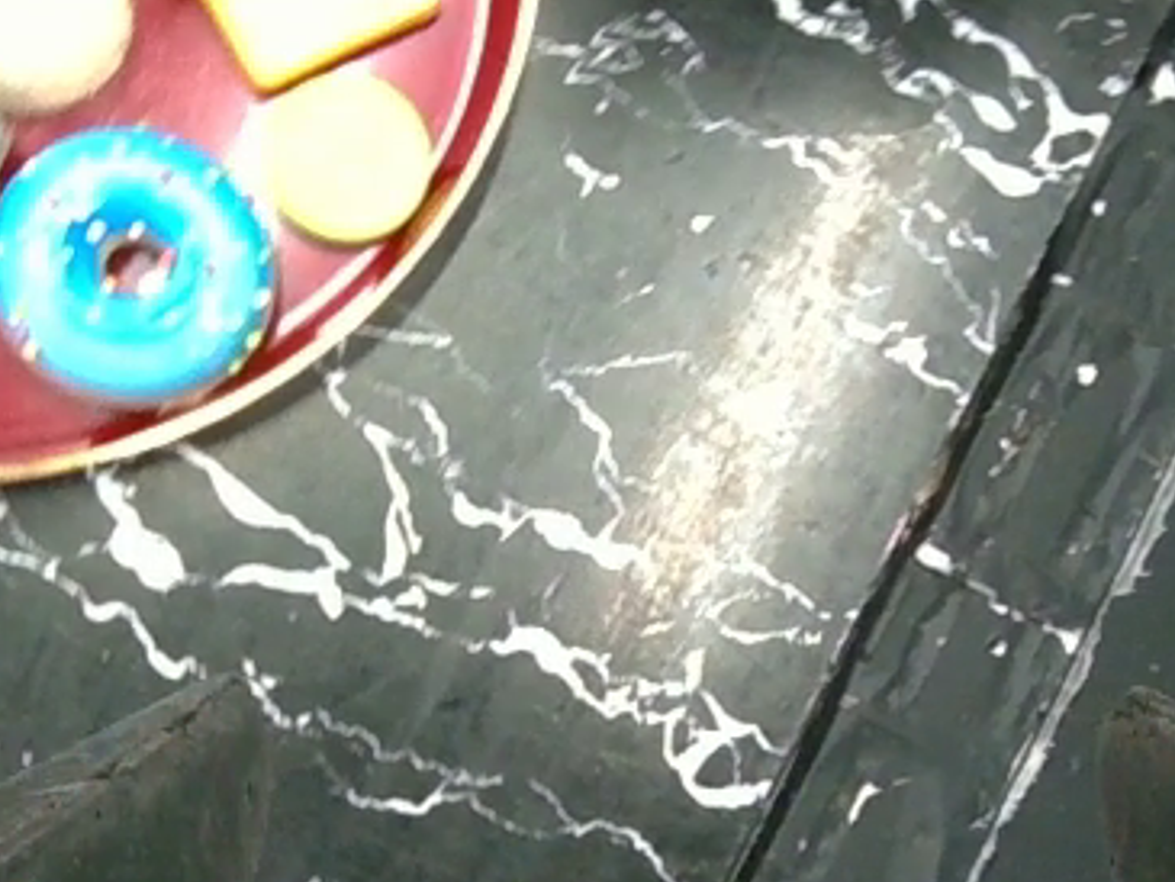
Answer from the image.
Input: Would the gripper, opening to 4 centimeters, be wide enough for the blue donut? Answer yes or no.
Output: no
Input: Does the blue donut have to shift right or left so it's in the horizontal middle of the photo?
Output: right
